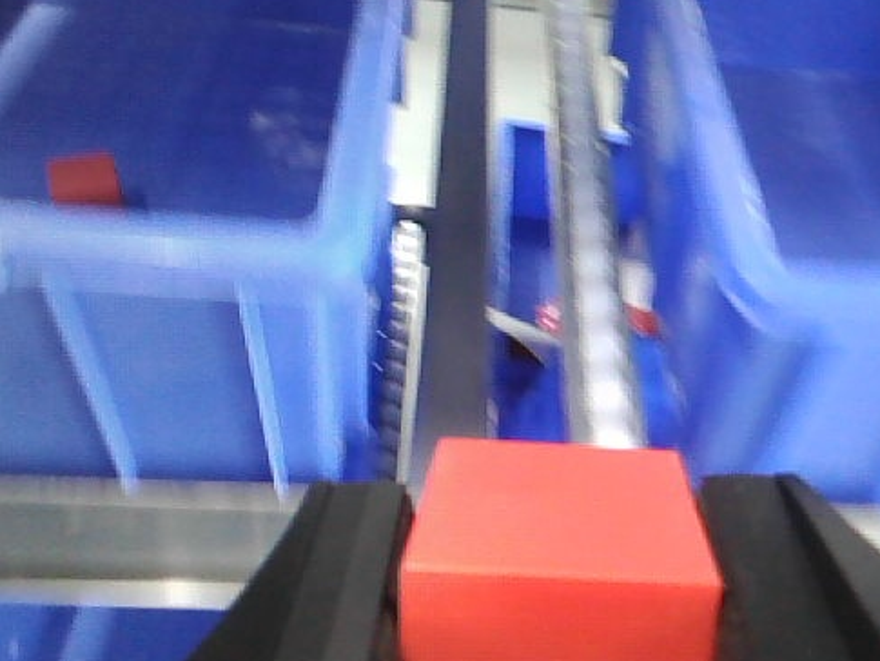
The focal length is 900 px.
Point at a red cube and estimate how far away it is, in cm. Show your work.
Pixel: (561, 605)
Opposite edges: (401, 599), (721, 599)
Size in pixels = 721 − 401 = 320 px
True size ≈ 3.3 cm
Depth = focal length × true size / size in pixels = 900 × 3.3 / 320 = 9.3 cm
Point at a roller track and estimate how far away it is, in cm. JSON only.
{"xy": [579, 251], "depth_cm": 61.4}
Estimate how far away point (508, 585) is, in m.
0.093
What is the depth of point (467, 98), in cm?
67.7
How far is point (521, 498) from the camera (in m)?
0.106
